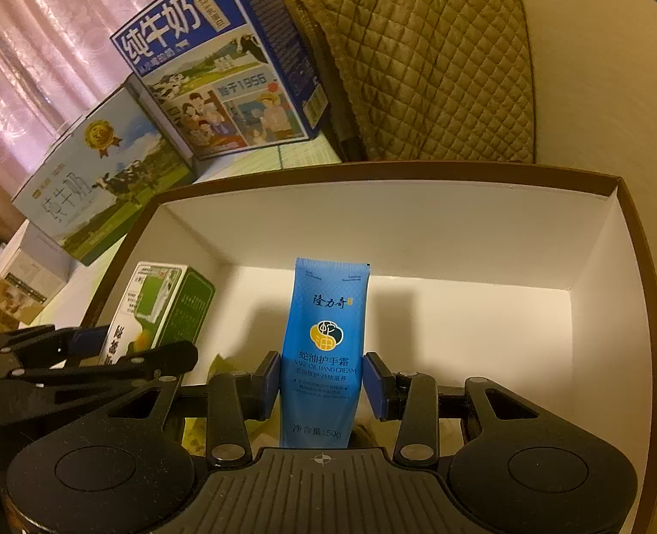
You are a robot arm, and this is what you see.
Query: distance pixel (288, 374) and the blue hand cream tube @ (325, 342)
(in m)
Result: 0.021 meters
Query: distance pixel (437, 212) and pixel (75, 151)
(in m)
Result: 0.473 meters
Query: distance pixel (495, 320) and pixel (82, 372)
(in m)
Result: 0.256 meters
